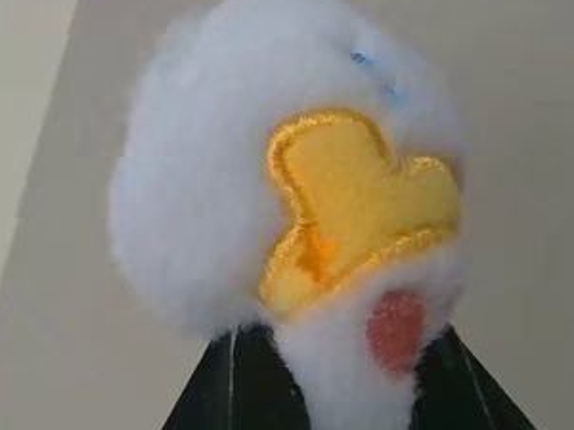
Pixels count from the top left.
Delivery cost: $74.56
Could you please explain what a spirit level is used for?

A spirit level is used to check whether a surface is perfectly horizontal or vertical.

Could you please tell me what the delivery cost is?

It is $74.56.

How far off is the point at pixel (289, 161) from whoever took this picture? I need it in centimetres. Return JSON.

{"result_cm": 7.5}

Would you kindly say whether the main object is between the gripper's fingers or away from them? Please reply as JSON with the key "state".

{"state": "between the fingers"}

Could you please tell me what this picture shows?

It shows a fluffy white plush item with a yellow embroidered-edge patch and a red patch, between two black gripper fingers in front of a plain greyish surface.

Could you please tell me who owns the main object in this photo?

I'm sorry, but the photo can't tell me who owns it.

